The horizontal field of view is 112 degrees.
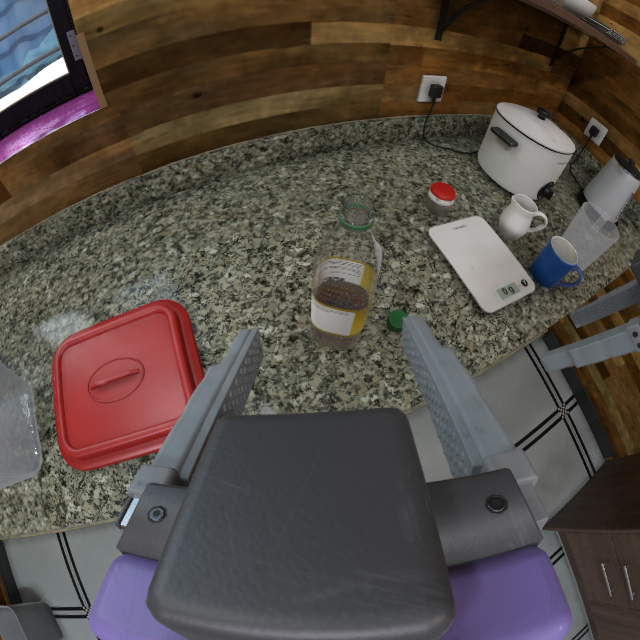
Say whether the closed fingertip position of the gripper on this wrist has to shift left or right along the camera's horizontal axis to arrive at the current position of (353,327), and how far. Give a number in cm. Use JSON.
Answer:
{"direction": "right", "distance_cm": 4.0}

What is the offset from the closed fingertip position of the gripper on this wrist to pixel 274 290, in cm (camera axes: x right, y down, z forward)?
(-8.6, -6.1, 40.3)

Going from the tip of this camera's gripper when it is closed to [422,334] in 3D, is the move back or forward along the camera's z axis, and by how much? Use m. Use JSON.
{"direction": "back", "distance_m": 0.027}

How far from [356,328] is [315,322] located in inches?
2.33

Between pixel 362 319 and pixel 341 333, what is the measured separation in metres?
0.045

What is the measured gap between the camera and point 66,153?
47.1 cm

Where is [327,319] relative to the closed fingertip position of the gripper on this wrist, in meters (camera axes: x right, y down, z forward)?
(0.004, -0.010, 0.268)

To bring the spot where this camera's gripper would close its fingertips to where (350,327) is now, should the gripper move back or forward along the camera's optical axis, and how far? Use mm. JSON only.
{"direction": "forward", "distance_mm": 276}

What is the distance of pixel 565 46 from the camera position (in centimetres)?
60.9

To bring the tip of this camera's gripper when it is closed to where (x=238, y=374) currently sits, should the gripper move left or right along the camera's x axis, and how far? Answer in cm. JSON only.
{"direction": "left", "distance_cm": 3.9}

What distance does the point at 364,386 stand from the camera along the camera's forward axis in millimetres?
497

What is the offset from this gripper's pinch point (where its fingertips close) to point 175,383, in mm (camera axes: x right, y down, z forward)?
(-229, 89, 295)

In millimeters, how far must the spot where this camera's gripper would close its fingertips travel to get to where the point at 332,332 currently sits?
299

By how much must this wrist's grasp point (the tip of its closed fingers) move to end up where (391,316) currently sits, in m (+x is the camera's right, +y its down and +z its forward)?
(0.114, -0.015, 0.368)

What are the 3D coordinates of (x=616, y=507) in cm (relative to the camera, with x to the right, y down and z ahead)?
(114.5, 72.4, 73.1)

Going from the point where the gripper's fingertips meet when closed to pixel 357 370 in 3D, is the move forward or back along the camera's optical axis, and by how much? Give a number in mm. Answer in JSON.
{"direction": "forward", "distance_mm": 340}

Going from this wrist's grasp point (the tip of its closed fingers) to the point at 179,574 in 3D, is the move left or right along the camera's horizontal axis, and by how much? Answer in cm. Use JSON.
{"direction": "left", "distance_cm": 2.0}

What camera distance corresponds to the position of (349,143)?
0.776m

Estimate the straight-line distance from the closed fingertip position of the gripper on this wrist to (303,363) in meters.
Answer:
0.349

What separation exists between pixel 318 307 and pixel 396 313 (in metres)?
0.176
